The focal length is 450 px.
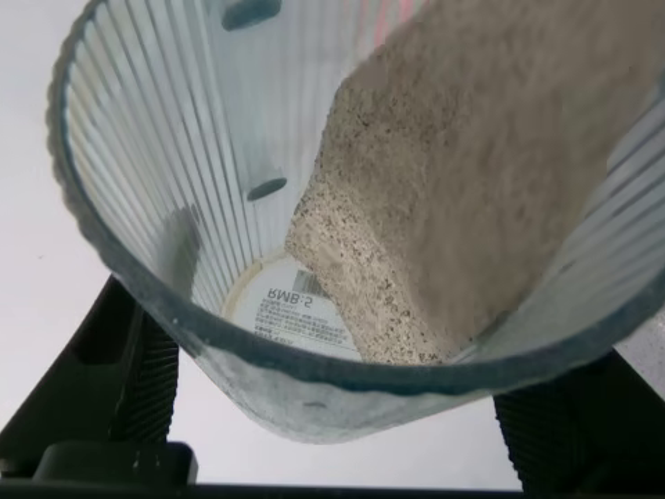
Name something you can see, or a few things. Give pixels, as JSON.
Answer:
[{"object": "beige powder", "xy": [462, 180]}, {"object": "ribbed pale blue cup", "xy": [172, 153]}]

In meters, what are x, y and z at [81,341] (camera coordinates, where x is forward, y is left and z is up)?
(0.077, 0.046, -0.017)

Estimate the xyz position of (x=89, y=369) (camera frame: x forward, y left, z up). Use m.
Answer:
(0.073, 0.042, -0.021)

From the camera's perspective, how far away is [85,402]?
68mm

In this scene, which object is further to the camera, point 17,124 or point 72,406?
point 17,124

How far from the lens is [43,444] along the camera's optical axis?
63 mm

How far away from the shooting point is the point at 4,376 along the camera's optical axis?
397 millimetres

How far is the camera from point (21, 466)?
2.39 inches

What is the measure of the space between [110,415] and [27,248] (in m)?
0.36

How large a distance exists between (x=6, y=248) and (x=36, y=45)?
16.8 cm

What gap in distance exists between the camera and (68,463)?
58 millimetres

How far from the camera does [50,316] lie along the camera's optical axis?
0.38m

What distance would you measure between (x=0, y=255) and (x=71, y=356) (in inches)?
14.21

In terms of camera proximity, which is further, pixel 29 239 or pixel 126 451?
pixel 29 239

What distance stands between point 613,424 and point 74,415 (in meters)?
0.09

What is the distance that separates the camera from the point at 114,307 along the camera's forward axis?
84mm

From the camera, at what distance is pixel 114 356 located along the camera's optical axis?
76 millimetres
